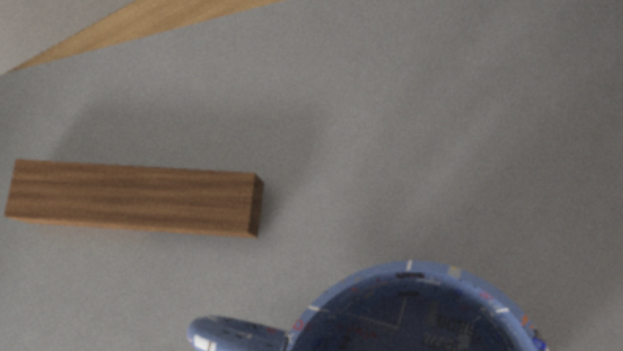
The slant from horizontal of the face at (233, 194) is 0°.
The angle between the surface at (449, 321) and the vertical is 90°.
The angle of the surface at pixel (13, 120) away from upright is 90°.
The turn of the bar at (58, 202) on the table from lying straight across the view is 5°.
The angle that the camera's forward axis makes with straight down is 16°.
